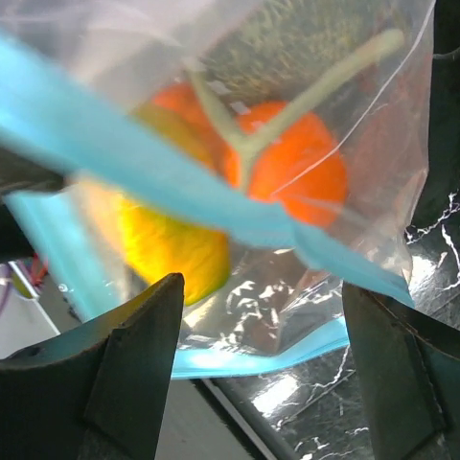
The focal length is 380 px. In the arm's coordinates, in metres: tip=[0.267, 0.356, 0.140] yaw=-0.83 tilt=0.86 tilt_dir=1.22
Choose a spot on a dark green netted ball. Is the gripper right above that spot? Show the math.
Dark green netted ball: pixel (291, 40)
Going straight down, the gripper lands at: (350, 241)
Gap right in the image: about -0.030 m
Gap up in the image: about 0.127 m
Image right, in the arm's axes = (cos(yaw), sin(yaw)) = (cos(-0.83), sin(-0.83)) = (0.675, -0.738)
Image up, in the arm's axes = (-sin(yaw), cos(yaw)) = (0.738, 0.675)
Move = gap right * image right + gap up * image up = -0.030 * (0.675, -0.738) + 0.127 * (0.738, 0.675) = (0.073, 0.108) m
Goal = tip + move = (0.267, 0.356) + (0.073, 0.108) = (0.340, 0.464) m
Length of the move = sqrt(0.073^2 + 0.108^2) = 0.130 m
Lined up (within 0.02 m)? 0.130 >= 0.02, so no
